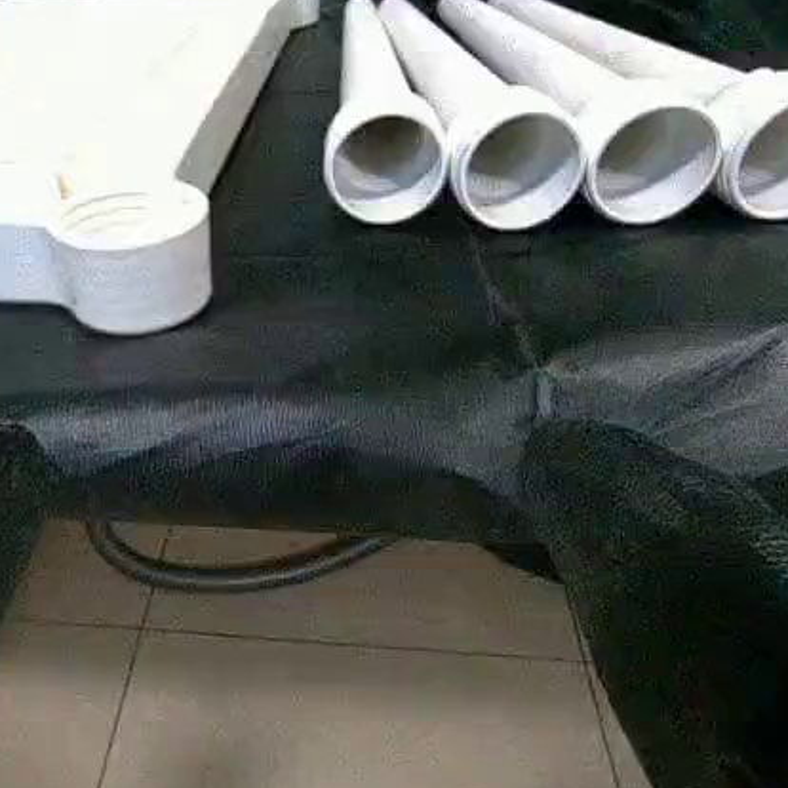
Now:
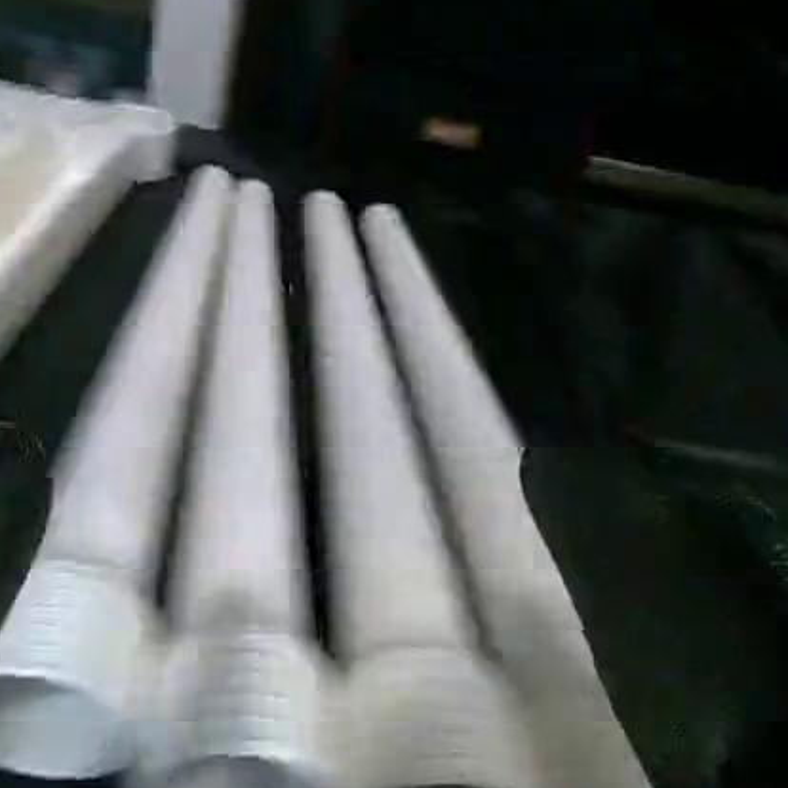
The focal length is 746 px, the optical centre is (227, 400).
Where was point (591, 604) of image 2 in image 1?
on the gripper
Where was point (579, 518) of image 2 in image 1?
on the gripper
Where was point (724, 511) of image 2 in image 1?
on the gripper
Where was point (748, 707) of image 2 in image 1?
on the gripper
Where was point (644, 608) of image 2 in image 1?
on the gripper
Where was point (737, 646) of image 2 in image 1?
on the gripper
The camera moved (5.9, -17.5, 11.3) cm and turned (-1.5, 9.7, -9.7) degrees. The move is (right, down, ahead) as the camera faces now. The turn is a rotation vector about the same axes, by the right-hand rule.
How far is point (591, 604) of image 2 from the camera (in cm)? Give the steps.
Match in image 1: it moves with the camera, so can't triangulate
Depth ~ 8.4 cm
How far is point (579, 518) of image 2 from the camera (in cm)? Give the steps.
Match in image 1: it moves with the camera, so can't triangulate
Depth ~ 8.6 cm
